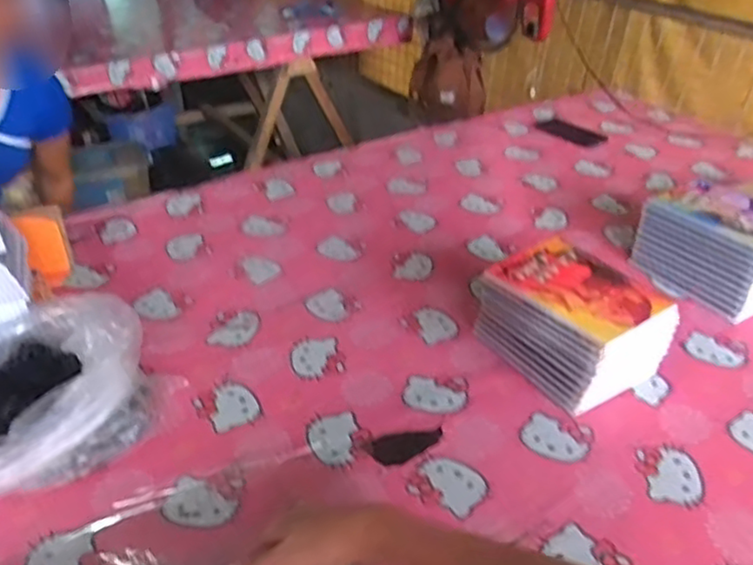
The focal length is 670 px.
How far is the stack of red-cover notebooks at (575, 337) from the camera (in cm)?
88.6
